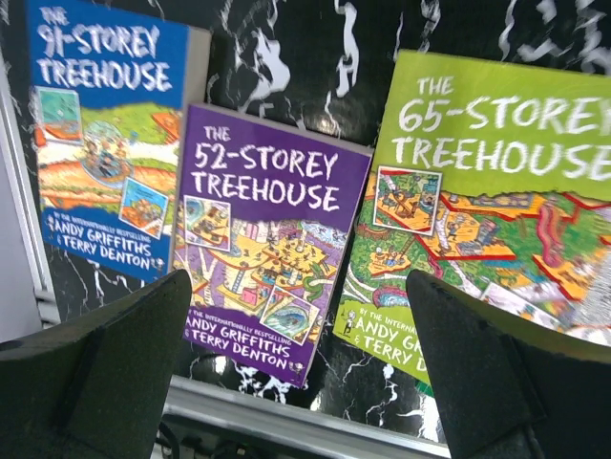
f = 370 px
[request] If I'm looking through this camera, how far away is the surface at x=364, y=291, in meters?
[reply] 0.259 meters
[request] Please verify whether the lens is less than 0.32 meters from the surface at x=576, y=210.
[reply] Yes
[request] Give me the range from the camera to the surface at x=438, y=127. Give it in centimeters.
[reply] 20.9 centimeters
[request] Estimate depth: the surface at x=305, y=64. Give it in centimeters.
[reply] 24.7 centimeters
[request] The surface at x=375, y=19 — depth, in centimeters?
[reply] 22.7 centimeters
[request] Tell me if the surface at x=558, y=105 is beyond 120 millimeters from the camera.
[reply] Yes
